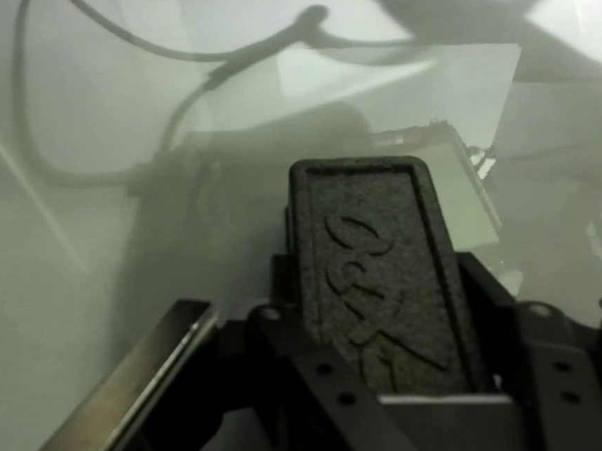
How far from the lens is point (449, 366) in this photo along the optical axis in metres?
0.133

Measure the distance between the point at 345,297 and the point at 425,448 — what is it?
0.066 meters

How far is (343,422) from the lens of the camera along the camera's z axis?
7.9 centimetres

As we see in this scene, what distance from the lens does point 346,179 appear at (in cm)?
17.8

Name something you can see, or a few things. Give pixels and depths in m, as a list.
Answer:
- duster [370, 205]: 0.170 m

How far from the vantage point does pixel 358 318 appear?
0.143 m

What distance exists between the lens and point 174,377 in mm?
98

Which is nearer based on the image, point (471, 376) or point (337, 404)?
point (337, 404)

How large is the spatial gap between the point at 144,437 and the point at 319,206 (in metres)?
0.100

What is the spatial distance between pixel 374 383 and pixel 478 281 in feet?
0.140

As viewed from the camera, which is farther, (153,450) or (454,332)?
(454,332)

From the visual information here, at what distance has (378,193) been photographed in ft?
0.569

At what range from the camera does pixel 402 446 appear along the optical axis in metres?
0.073

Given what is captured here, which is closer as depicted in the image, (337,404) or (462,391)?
(337,404)

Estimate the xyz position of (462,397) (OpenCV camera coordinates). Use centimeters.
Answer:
(3.0, 3.3, 9.7)

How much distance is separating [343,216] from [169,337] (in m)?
0.076

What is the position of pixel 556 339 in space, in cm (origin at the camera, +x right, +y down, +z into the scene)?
(5.4, 2.4, 10.9)

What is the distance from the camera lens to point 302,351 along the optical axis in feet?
0.329
